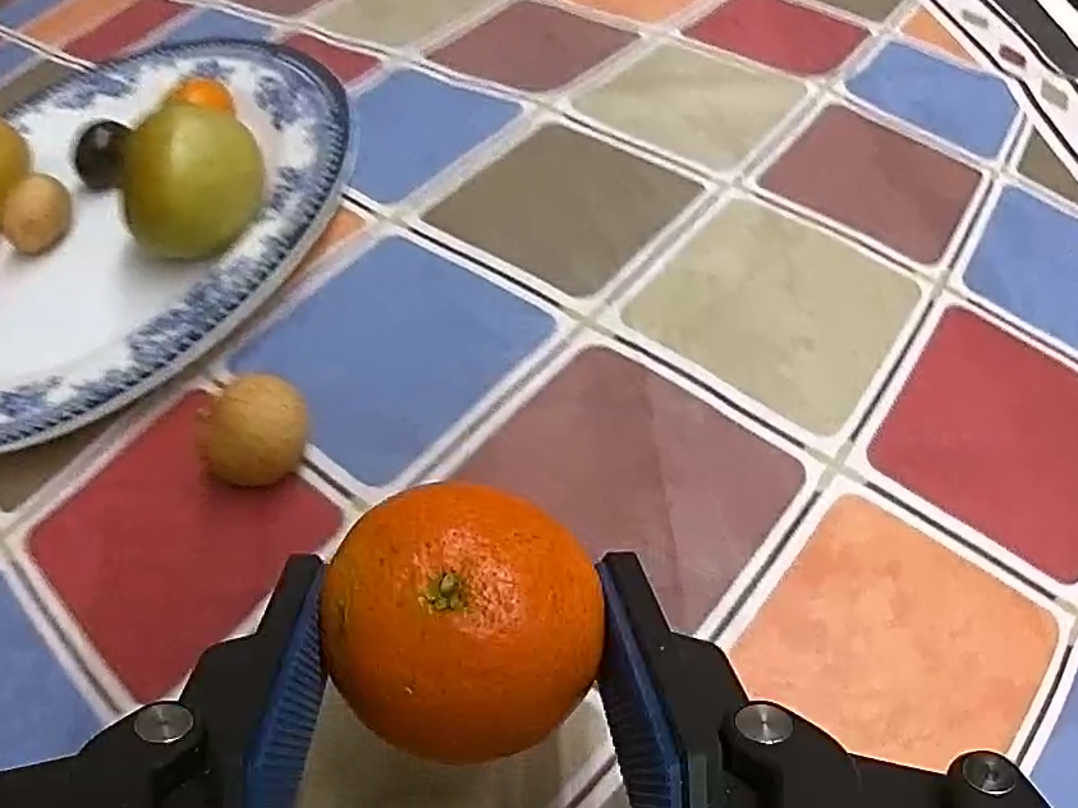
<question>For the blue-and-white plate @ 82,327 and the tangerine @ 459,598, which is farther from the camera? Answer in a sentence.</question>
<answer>Measured from the camera, the farther of the blue-and-white plate @ 82,327 and the tangerine @ 459,598 is the blue-and-white plate.</answer>
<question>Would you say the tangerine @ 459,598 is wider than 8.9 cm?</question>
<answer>no</answer>
